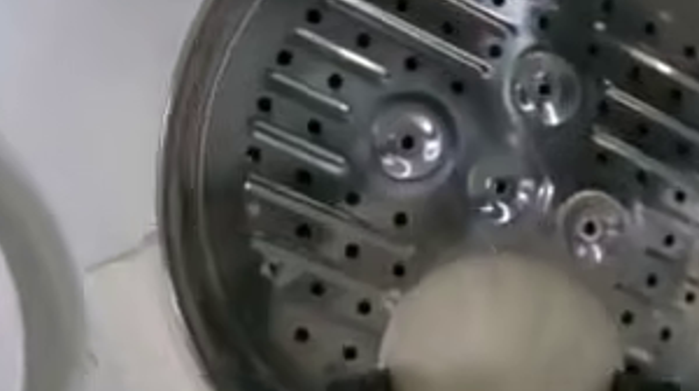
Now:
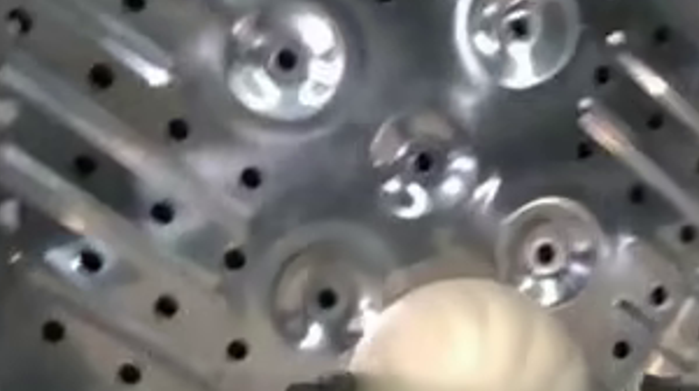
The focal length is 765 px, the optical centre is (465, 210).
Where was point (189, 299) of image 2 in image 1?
[376, 300]
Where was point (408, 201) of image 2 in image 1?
[500, 213]
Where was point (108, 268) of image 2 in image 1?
[327, 291]
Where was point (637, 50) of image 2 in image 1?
[620, 84]
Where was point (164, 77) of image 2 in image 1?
[339, 169]
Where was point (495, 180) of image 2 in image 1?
[549, 187]
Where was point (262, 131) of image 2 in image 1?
[402, 189]
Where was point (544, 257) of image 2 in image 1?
[589, 230]
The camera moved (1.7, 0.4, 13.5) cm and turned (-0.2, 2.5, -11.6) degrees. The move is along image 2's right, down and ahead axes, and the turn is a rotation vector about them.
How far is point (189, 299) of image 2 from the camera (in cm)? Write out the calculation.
In image 1: (376, 300)
Lens distortion: small
With the camera's turn undone = (376, 300) rotated by (0.2, -2.5, 11.6) degrees = (326, 275)
Disparity in x = 326 - 189 = 137 px
Pixels from centre = 326 - 465 = -139 px
Depth = (focal length * move right - pixels from centre * move ahead) / disparity = (765 * 1.7 - (-139) * 13.5) / 137 = (1300.5 - (-1876.5)) / 137 = 3177 / 137 = 23.2 cm
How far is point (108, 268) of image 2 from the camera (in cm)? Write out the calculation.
In image 1: (327, 291)
Lens distortion: small
With the camera's turn undone = (327, 291) rotated by (0.2, -2.5, 11.6) degrees = (279, 256)
Disparity in x = 279 - 108 = 171 px
Pixels from centre = 279 - 465 = -186 px
Depth = (focal length * move right - pixels from centre * move ahead) / disparity = (765 * 1.7 - (-186) * 13.5) / 171 = (1300.5 - (-2511)) / 171 = 3811.5 / 171 = 22.3 cm
